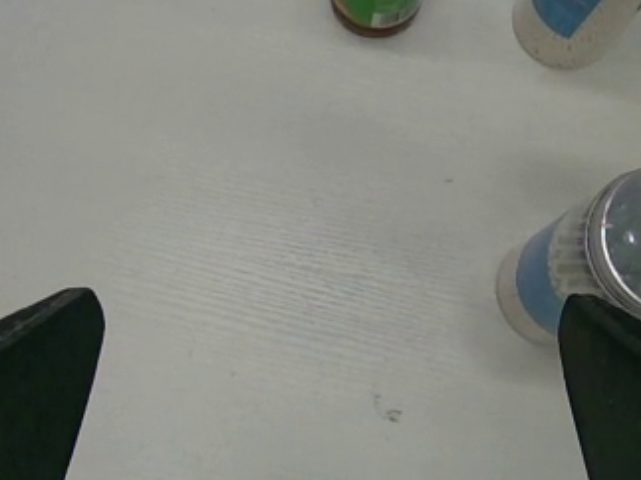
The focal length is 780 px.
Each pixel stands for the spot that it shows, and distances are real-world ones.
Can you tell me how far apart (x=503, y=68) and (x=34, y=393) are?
0.367 m

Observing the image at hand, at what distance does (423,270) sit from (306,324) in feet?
0.223

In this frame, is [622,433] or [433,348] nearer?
[622,433]

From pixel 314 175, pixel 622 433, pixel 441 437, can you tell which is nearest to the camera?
pixel 622 433

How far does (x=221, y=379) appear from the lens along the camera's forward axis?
39.8 cm

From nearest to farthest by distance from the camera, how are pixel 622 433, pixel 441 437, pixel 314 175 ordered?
1. pixel 622 433
2. pixel 441 437
3. pixel 314 175

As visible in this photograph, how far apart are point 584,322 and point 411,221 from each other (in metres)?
0.284

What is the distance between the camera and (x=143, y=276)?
40.7cm

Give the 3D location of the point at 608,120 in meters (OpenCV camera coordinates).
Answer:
(0.163, -0.068, 0.430)

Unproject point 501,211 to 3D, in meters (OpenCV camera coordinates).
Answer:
(0.098, -0.016, 0.418)

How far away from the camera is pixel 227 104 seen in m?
0.427

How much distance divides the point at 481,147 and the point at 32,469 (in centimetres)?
34.3

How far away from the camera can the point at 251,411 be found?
0.395m

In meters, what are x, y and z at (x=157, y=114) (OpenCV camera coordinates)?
(-0.088, -0.069, 0.425)

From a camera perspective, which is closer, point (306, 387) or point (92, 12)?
point (306, 387)

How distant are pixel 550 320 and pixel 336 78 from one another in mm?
179

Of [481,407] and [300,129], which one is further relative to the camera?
[300,129]

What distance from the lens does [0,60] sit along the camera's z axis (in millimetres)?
429

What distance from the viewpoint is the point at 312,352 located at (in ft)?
1.317

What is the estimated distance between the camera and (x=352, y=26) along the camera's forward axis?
1.407 feet

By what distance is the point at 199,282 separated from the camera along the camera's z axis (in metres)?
0.407

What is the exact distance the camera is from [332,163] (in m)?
0.422

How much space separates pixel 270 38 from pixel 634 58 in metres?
0.210
